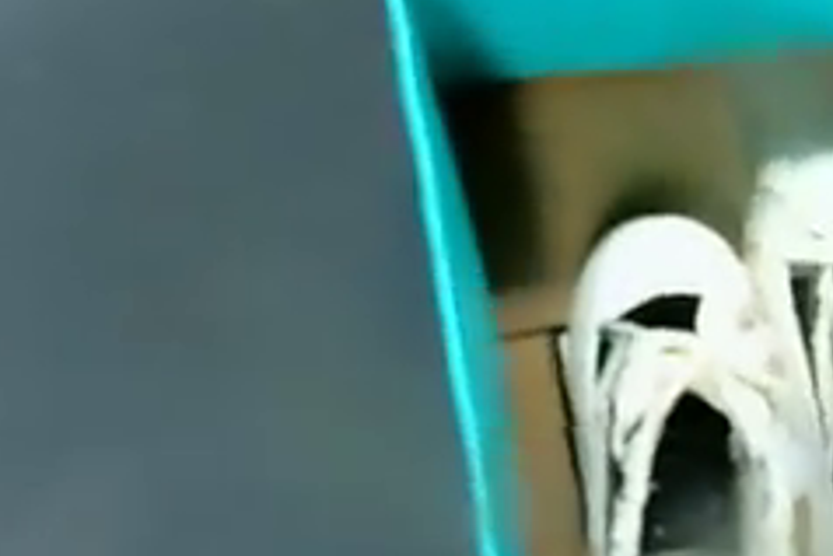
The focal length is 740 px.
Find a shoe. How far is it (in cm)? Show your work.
Pixel: (673, 354)
Edge pixels: (585, 497), (788, 488)
Size in the image = √((788 - 585)² + (497 - 488)²) = 203 px
True size ≈ 8.4 cm
Distance from the camera = focal length × true size / size in the image = 740 × 8.4 / 203 = 30.6 cm
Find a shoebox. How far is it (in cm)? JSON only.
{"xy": [617, 54], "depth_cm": 36.2}
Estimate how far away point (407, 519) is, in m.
0.372
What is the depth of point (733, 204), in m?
0.379
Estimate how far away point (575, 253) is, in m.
0.376
